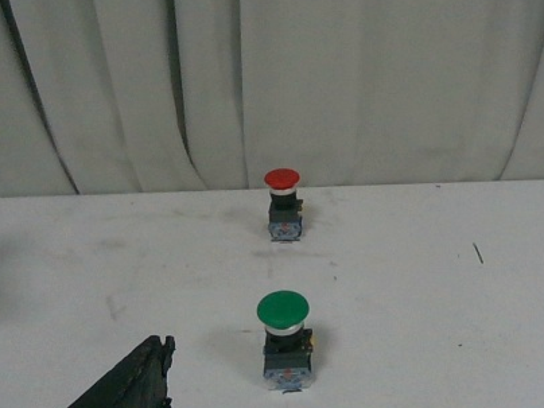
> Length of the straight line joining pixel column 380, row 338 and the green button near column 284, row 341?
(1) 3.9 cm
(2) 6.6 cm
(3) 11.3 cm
3
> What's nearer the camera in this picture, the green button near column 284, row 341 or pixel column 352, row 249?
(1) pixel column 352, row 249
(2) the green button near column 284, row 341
2
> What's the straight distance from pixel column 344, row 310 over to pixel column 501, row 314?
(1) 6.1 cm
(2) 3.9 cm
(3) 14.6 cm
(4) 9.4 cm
3
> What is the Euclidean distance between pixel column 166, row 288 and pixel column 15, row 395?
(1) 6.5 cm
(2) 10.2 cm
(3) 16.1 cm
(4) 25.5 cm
3
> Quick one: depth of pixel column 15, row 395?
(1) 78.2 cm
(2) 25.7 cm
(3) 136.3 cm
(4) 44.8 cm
4
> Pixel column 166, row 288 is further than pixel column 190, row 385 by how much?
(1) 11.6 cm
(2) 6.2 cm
1
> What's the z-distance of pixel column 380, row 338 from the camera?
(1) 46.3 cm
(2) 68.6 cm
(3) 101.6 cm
1
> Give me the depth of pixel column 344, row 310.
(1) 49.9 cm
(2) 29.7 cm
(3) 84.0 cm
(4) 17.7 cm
1
